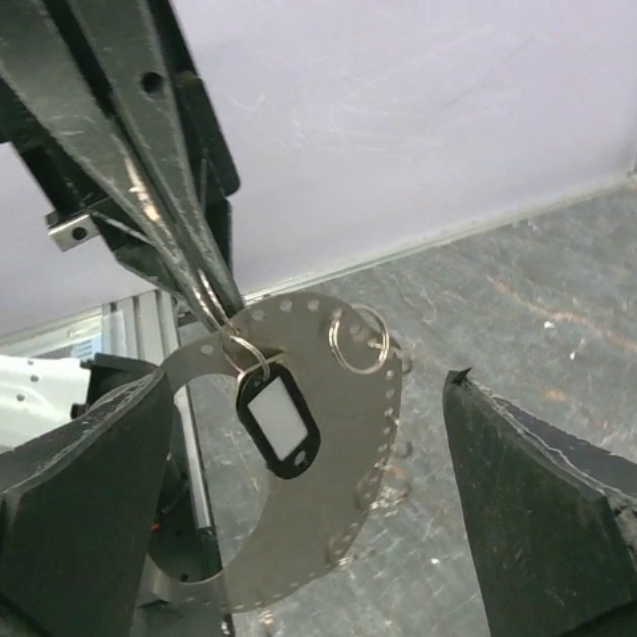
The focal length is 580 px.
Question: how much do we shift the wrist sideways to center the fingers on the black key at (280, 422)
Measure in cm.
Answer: Approximately 0.9 cm left.

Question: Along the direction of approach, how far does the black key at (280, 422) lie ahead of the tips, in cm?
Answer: 1.0 cm from the fingertips.

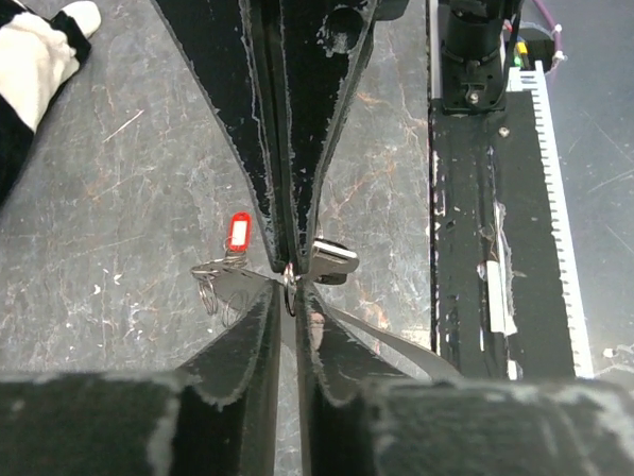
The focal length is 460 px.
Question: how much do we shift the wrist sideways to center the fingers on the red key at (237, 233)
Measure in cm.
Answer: Approximately 5.6 cm left.

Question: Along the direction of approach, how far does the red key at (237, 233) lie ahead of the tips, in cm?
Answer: 23.6 cm from the fingertips.

